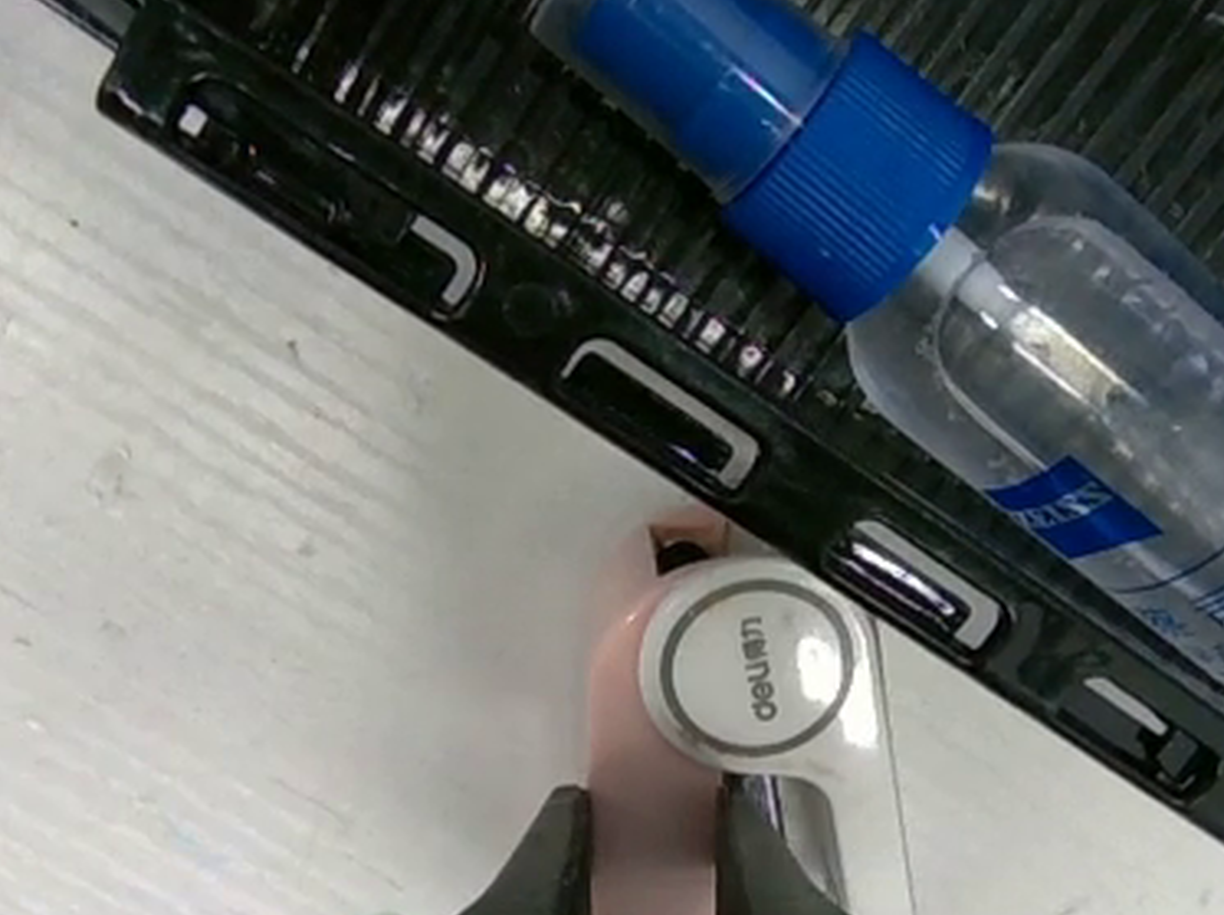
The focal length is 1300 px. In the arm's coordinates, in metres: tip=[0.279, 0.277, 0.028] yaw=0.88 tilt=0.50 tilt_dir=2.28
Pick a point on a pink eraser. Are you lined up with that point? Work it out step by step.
Pink eraser: at (651, 782)
Going straight down, the gripper lands at: (657, 792)
Error right in the picture ≈ -0.001 m
Error up in the picture ≈ 0.004 m
Picture right, in the arm's axes = (cos(yaw), sin(yaw)) = (cos(0.88), sin(0.88)) = (0.637, 0.771)
Picture up, in the arm's axes = (-sin(yaw), cos(yaw)) = (-0.771, 0.637)
Move = error right · picture right + error up · picture up = -0.001 · (0.637, 0.771) + 0.004 · (-0.771, 0.637) = (-0.004, 0.002) m
New position = tip + move = (0.279, 0.277) + (-0.004, 0.002) = (0.275, 0.279) m
Length of the move = √((-0.004)² + 0.002²) = 0.004 m
Lined up (within 0.02 m)? 0.004 < 0.02, so yes
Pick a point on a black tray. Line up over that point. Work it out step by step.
Black tray: at (352, 195)
Going straight down, the gripper lands at: (657, 792)
Error right in the picture ≈ -0.024 m
Error up in the picture ≈ 0.067 m
Picture right, in the arm's axes = (cos(yaw), sin(yaw)) = (cos(0.88), sin(0.88)) = (0.637, 0.771)
Picture up, in the arm's axes = (-sin(yaw), cos(yaw)) = (-0.771, 0.637)
Move = error right · picture right + error up · picture up = -0.024 · (0.637, 0.771) + 0.067 · (-0.771, 0.637) = (-0.067, 0.024) m
New position = tip + move = (0.279, 0.277) + (-0.067, 0.024) = (0.212, 0.301) m
Length of the move = √((-0.067)² + 0.024²) = 0.071 m
Lined up before moving (within 0.02 m)? 0.071 ≥ 0.02, so no
